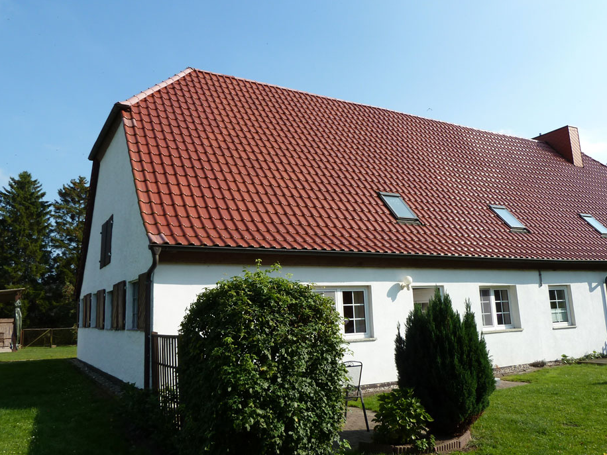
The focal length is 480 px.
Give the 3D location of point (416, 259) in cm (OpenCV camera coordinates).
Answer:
(252, 71, 1086)

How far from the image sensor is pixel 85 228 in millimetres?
17264

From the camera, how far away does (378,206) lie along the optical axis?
38.3 feet

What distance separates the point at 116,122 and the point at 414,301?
27.9 feet

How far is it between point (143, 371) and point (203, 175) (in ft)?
13.1

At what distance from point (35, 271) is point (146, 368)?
38.8 meters

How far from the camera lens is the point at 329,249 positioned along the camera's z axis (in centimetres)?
954

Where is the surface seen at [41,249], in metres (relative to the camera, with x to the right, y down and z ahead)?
(-23.73, 1.98, 43.02)

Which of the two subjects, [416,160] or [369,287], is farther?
[416,160]

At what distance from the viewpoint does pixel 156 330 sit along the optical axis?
8041 mm

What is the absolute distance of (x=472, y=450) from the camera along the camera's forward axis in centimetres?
595

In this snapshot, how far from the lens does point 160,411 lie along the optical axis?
258 inches

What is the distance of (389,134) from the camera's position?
1532cm

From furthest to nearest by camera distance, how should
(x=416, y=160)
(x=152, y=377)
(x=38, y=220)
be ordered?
1. (x=38, y=220)
2. (x=416, y=160)
3. (x=152, y=377)

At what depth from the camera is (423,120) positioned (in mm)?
17725

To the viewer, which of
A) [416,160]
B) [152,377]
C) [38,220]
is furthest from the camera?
[38,220]

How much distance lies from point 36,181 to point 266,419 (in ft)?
162

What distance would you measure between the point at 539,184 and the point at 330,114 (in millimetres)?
8102

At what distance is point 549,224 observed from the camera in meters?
14.8

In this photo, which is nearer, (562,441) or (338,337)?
(338,337)

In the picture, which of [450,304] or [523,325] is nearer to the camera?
[450,304]

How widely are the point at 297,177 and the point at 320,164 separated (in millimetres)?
1084

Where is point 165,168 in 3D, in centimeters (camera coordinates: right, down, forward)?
(-279, -120, 967)
